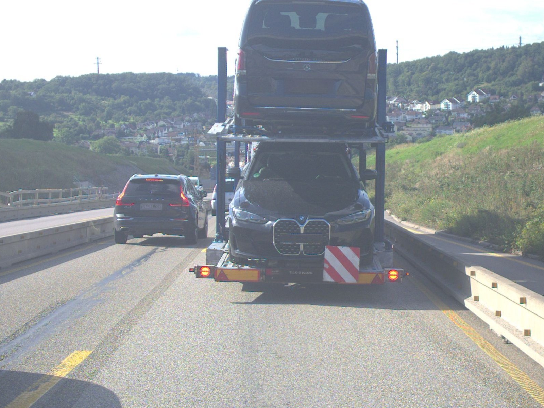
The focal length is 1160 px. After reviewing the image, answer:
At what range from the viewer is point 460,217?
3300 centimetres

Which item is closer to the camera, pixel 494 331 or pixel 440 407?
pixel 440 407

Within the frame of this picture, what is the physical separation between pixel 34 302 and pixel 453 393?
716 centimetres

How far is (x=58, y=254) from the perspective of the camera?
22.8 metres

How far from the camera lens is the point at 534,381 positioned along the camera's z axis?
28.9 feet

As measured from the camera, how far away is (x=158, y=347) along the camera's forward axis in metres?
10.5

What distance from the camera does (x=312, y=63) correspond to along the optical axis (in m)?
14.3

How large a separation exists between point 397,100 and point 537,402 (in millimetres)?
9761

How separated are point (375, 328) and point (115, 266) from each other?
8.96 meters

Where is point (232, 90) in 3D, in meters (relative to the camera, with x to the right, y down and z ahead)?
(-0.59, -1.68, 17.33)

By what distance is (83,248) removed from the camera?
24905 mm

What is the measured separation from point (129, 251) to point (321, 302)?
10320 millimetres

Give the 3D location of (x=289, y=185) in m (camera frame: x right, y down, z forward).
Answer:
(0.22, -0.23, 14.76)

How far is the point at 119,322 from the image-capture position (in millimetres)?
12176

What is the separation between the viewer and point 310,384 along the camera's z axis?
28.5ft

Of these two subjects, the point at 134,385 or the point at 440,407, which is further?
the point at 134,385

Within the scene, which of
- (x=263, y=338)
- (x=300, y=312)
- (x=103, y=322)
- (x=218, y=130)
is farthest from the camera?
(x=218, y=130)

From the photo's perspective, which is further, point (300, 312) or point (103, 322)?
point (300, 312)

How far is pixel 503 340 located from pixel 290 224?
144 inches

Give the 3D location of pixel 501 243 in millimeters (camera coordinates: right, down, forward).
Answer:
(5129, 889, 25977)

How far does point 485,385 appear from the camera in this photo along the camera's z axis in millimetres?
8604

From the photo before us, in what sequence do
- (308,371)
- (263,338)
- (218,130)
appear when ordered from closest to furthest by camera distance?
(308,371) < (263,338) < (218,130)

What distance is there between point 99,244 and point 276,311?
13.7m
